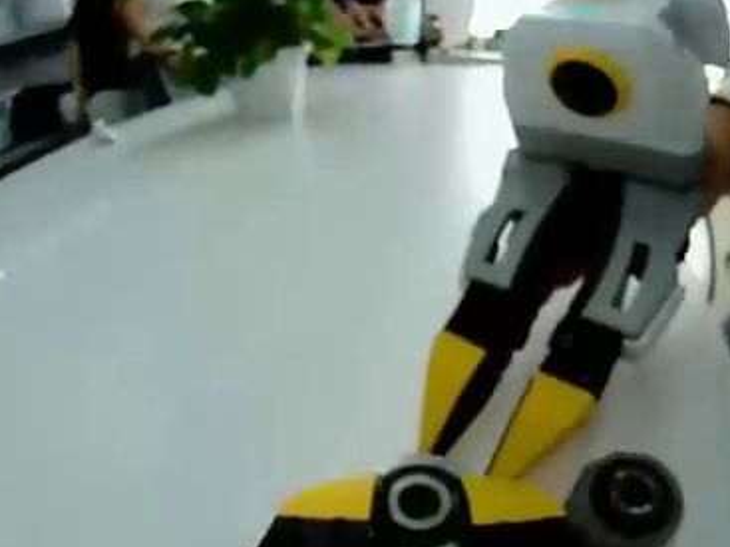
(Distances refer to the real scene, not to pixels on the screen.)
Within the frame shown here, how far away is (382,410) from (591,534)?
9.8cm

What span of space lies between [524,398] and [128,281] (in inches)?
10.60

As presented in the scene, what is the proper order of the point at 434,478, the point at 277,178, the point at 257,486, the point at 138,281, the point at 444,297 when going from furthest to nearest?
1. the point at 277,178
2. the point at 138,281
3. the point at 444,297
4. the point at 257,486
5. the point at 434,478

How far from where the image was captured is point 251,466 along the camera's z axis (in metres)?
0.148

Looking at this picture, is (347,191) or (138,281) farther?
(347,191)

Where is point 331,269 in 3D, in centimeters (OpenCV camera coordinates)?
(-2.2, -0.3, 26.9)

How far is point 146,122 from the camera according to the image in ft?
2.956

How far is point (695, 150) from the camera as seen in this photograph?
0.328 feet

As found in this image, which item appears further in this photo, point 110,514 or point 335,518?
point 110,514

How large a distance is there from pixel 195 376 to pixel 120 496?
72mm

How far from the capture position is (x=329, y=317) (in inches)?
8.93

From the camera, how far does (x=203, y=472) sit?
0.477ft

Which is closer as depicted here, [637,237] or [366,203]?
[637,237]

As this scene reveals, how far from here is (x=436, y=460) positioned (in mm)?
128

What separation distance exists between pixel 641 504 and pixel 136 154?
2.475ft

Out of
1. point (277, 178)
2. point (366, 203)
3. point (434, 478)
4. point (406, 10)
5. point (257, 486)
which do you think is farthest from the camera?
point (406, 10)

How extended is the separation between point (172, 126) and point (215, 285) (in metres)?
0.700

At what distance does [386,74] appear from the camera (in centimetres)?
132.2

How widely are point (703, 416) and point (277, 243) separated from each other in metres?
0.287

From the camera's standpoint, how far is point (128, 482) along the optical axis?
0.138m

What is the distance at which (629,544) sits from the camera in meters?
0.089

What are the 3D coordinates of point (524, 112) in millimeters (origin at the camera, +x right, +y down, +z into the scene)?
(55, -57, 134)

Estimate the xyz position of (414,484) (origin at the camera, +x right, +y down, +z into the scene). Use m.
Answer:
(0.014, 0.066, 0.120)
